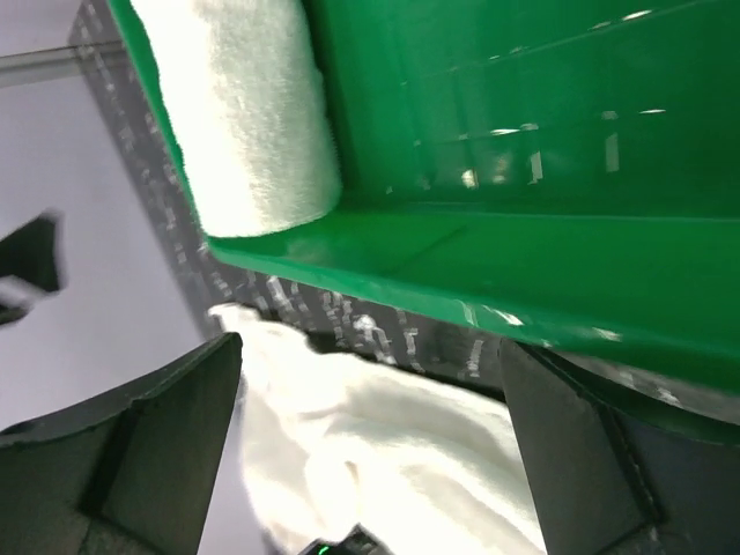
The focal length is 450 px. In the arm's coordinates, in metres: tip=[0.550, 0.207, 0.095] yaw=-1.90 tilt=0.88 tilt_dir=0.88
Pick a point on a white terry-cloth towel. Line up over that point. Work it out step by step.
White terry-cloth towel: at (353, 439)
Going straight down, the gripper lands at: (410, 317)
Gap right in the picture ≈ -0.072 m
Gap up in the picture ≈ -0.162 m
Picture right, in the arm's axes = (cos(yaw), sin(yaw)) = (cos(-1.90), sin(-1.90)) = (-0.323, -0.946)
Picture up, in the arm's axes = (-sin(yaw), cos(yaw)) = (0.946, -0.323)
Move = gap right × picture right + gap up × picture up = -0.072 × (-0.323, -0.946) + (-0.162) × (0.946, -0.323) = (-0.130, 0.120) m
Target = tip + move = (0.550, 0.207) + (-0.130, 0.120) = (0.420, 0.327) m
Distance to move = √((-0.130)² + 0.120²) = 0.177 m
Lined up before moving (within 0.02 m)? 0.177 ≥ 0.02, so no
